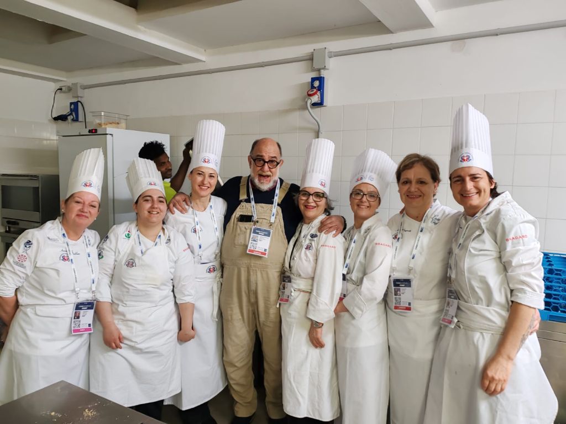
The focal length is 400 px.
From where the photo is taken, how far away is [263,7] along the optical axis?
101 inches

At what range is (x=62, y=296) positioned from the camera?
1837 mm

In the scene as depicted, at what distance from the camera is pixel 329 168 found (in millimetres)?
2201

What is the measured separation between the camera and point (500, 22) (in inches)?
94.2

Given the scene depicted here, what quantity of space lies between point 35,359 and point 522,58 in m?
3.06

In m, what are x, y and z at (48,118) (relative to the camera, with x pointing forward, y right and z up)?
(4.45, -2.63, 1.05)

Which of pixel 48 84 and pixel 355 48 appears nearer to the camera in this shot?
pixel 355 48

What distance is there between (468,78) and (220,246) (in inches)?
73.7

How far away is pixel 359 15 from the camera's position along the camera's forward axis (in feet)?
8.72

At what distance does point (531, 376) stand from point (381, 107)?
187 centimetres

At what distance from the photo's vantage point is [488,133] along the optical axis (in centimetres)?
176

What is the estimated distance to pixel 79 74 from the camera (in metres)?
4.27

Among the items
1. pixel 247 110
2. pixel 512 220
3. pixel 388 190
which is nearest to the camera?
pixel 512 220

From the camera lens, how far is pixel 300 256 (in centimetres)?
205

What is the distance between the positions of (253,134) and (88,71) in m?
2.21

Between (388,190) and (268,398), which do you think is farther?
(388,190)

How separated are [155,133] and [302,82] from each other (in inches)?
55.2

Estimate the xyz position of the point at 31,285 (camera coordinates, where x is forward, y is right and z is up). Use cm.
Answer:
(182, -116, -34)

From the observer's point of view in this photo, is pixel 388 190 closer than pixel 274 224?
No

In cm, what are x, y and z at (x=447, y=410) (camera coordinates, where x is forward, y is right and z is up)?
(169, 70, -85)

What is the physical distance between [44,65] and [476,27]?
4017mm

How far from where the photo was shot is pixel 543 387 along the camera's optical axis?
1.55m

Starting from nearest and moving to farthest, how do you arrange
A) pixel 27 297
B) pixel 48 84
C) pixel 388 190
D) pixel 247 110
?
pixel 27 297, pixel 388 190, pixel 247 110, pixel 48 84
